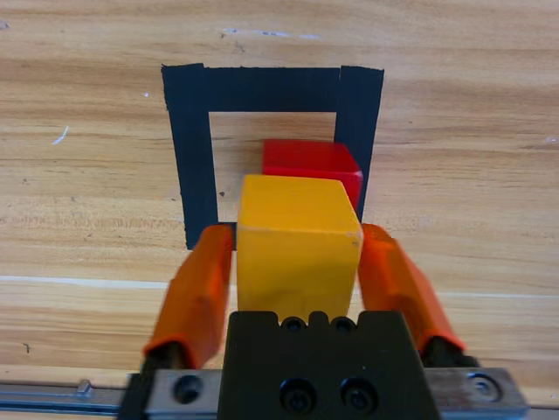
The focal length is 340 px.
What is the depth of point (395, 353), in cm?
7.1
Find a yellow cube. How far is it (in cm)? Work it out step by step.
Location: (297, 243)
Edges: (238, 246), (361, 252)
Apparent size = sqrt((361 - 238)^2 + (252 - 246)^2) = 123 px
Physical size ≈ 3.9 cm
Depth = focal length * physical size / apparent size = 340 * 3.9 / 123 = 10.8 cm
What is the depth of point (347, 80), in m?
0.16
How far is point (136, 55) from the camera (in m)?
0.16
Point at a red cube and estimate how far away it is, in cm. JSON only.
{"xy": [312, 164], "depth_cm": 14.2}
